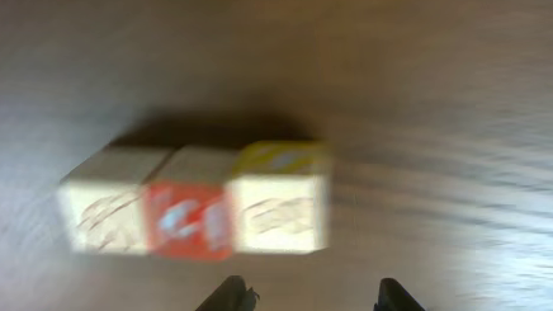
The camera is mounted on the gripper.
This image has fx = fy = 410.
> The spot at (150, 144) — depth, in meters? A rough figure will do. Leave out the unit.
0.18
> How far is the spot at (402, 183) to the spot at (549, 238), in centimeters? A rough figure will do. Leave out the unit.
7
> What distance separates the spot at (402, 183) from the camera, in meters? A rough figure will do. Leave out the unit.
0.16
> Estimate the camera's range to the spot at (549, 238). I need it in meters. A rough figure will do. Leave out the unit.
0.17
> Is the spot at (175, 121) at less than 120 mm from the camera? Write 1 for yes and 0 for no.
0
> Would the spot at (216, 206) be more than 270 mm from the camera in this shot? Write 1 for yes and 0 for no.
0
